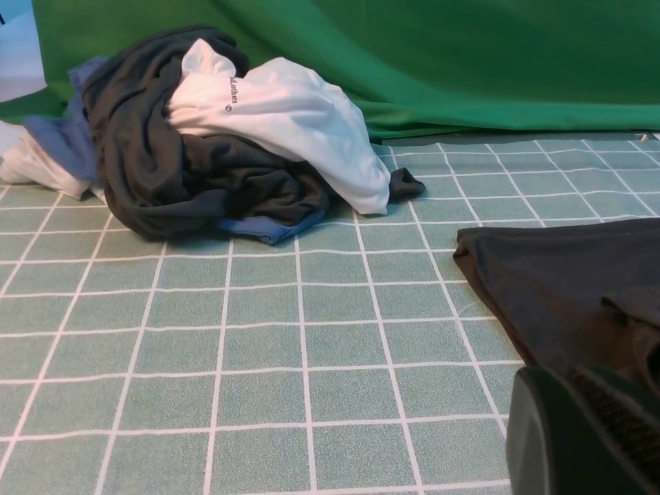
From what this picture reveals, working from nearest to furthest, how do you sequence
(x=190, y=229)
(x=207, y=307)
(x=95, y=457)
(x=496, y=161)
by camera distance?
(x=95, y=457) → (x=207, y=307) → (x=190, y=229) → (x=496, y=161)

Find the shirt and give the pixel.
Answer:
(601, 289)

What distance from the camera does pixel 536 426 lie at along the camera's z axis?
100mm

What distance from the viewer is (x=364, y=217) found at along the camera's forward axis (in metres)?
0.486

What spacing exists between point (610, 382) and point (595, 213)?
42.9 cm

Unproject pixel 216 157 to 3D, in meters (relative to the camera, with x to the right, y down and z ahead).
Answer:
(-0.080, -0.063, 0.436)

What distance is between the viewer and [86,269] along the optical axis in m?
0.420

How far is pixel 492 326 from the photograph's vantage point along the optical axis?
37.6 cm

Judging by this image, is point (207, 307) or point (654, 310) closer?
point (654, 310)

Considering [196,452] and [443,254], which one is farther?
[443,254]

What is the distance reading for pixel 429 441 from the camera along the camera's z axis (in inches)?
11.84

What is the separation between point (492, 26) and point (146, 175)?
37.9cm

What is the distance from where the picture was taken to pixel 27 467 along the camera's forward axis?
28.3 centimetres

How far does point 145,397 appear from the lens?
0.321 meters

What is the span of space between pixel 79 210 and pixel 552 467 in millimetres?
464

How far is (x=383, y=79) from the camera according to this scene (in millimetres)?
626

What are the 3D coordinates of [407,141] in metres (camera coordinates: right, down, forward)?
(0.076, -0.105, 0.616)

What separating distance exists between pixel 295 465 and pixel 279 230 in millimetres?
196
